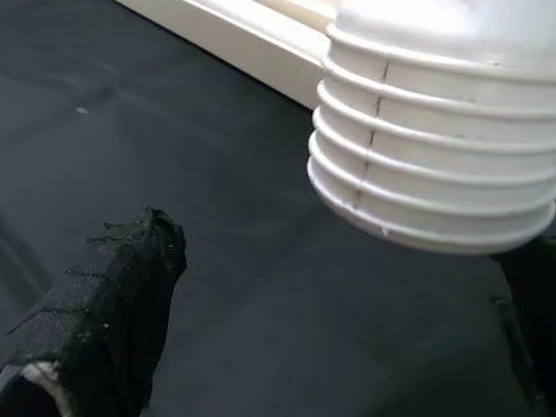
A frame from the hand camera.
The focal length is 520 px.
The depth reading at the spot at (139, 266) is 3 in.
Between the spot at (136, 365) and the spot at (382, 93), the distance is 2 in.
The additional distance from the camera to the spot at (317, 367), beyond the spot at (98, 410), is 5 in.
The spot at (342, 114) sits 3 in from the camera.
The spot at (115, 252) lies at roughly 3 in from the camera.
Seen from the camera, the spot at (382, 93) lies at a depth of 3 in.
